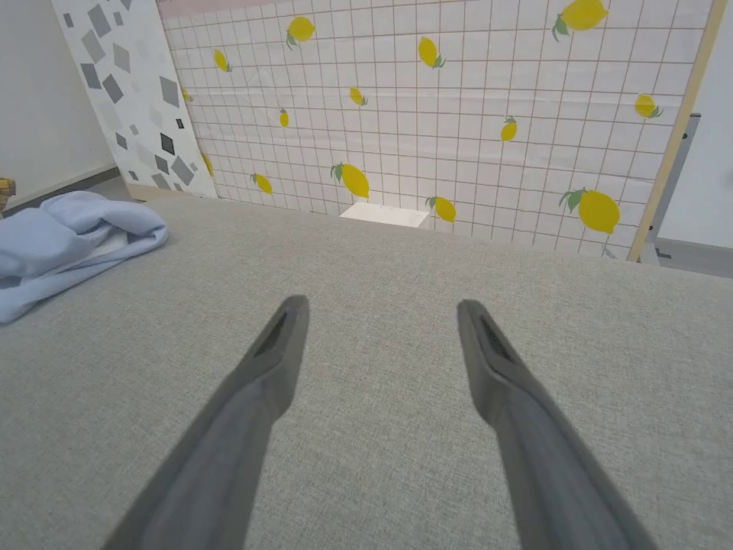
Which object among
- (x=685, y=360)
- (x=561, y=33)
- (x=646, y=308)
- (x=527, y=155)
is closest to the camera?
(x=685, y=360)

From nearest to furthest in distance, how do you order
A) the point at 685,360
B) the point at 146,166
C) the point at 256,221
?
1. the point at 685,360
2. the point at 256,221
3. the point at 146,166

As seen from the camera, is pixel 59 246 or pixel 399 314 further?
pixel 59 246

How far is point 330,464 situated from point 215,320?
0.166 meters

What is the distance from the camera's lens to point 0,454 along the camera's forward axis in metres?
0.236

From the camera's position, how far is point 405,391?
0.242 metres

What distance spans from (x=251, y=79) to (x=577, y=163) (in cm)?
83.9

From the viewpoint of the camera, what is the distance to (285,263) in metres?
0.382

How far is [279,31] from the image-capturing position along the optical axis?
900 millimetres

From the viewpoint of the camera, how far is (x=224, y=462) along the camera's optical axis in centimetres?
6.3

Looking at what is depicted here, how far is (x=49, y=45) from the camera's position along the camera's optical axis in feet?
5.007

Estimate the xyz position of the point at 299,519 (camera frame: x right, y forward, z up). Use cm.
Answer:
(-3.3, 18.7, -12.3)

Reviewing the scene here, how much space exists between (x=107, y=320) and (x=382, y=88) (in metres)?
0.757

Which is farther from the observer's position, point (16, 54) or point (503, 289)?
point (16, 54)

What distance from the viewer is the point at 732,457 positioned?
7.47 inches

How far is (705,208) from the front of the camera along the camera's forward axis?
0.842m

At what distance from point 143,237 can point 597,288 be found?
0.475 meters

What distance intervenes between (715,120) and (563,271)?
749mm

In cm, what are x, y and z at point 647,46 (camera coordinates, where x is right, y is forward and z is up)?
(47.6, 61.1, 38.6)

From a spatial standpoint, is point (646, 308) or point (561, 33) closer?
point (646, 308)

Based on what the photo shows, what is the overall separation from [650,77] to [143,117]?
4.746 feet

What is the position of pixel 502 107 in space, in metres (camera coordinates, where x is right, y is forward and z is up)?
(0.280, 0.768, 0.346)

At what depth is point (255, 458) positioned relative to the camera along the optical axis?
0.070 m
